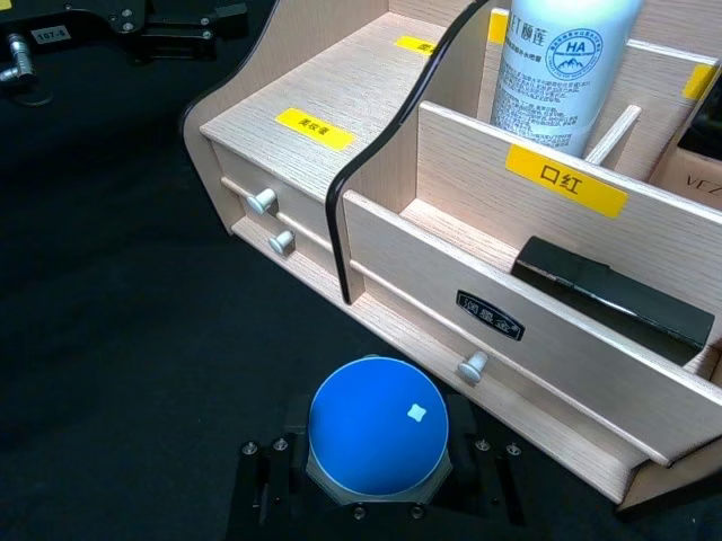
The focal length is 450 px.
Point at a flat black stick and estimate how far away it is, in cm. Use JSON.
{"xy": [615, 298], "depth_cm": 18.2}
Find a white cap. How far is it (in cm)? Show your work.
Position in the image: (563, 68)
Edges: (506, 41), (614, 80)
Apparent span = √((614 - 506)² + (80 - 41)²) = 115 px
Physical span ≈ 4.4 cm
Distance from the camera = focal length · physical span / apparent span = 450 · 4.4 / 115 = 17.2 cm
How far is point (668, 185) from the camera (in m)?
0.183
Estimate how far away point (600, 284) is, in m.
0.186
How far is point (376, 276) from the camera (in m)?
0.225
